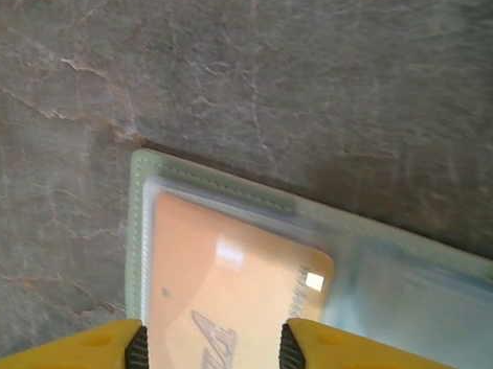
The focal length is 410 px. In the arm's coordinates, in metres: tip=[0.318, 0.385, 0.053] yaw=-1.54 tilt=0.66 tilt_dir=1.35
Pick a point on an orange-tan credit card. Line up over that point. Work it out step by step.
Orange-tan credit card: at (218, 285)
Going straight down, the gripper lands at: (261, 295)
Error right in the picture ~ -0.014 m
Error up in the picture ~ -0.002 m
Picture right, in the arm's axes = (cos(yaw), sin(yaw)) = (cos(-1.54), sin(-1.54)) = (0.031, -1.000)
Picture up, in the arm's axes = (-sin(yaw), cos(yaw)) = (1.000, 0.031)
Move = error right * picture right + error up * picture up = -0.014 * (0.031, -1.000) + (-0.002) * (1.000, 0.031) = (-0.002, 0.014) m
Goal = tip + move = (0.318, 0.385) + (-0.002, 0.014) = (0.316, 0.399) m
Length of the move = sqrt((-0.002)**2 + 0.014**2) = 0.014 m
Lined up to begin with (within 0.02 m)? 0.014 < 0.02, so yes
